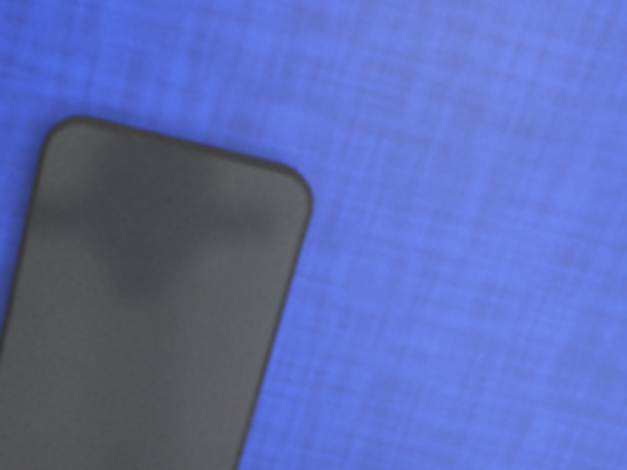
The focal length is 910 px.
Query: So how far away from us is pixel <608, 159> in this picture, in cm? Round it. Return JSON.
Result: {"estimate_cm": 24}
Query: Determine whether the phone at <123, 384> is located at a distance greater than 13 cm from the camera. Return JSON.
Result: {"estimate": true}
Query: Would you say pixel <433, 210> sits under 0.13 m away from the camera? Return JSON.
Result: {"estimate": false}
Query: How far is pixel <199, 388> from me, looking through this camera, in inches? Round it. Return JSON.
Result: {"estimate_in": 9}
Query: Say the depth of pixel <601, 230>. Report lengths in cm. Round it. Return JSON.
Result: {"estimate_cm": 25}
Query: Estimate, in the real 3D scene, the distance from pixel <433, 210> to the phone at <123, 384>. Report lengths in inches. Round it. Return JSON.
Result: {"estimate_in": 4}
